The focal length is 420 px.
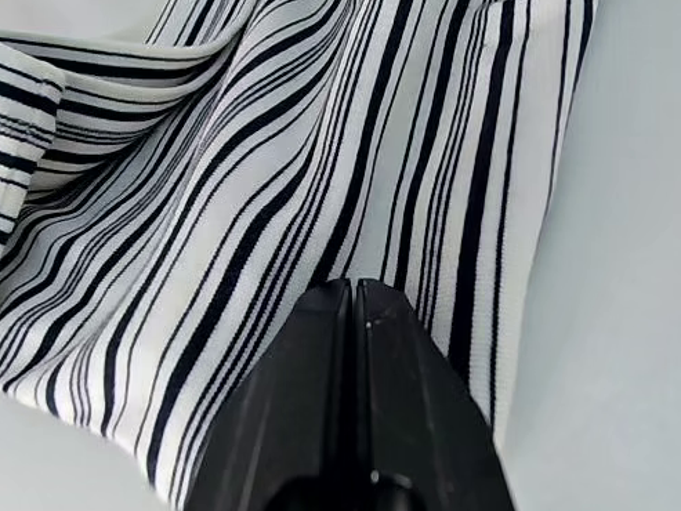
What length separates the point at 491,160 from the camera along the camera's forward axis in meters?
0.110

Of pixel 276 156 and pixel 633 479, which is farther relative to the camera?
pixel 276 156

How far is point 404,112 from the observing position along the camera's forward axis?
0.405 ft

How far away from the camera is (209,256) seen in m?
0.114

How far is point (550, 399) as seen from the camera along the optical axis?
0.284 ft

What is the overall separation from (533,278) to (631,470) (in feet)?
0.140

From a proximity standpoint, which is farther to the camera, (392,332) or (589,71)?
(589,71)

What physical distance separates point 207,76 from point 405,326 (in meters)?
0.142

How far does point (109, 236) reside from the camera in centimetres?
14.6

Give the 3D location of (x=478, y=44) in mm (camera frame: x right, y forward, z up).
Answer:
(42, 128, 64)

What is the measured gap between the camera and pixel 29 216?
0.161 m

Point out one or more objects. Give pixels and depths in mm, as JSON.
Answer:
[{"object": "striped cloth", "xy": [265, 165], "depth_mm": 126}]

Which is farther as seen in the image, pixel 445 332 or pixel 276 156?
pixel 276 156

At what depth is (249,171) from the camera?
0.412ft

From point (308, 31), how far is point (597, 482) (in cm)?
16.1

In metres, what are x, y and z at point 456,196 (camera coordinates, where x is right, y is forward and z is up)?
(0.030, 0.107, 0.015)

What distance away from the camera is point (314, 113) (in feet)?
0.439

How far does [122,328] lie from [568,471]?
0.367 ft
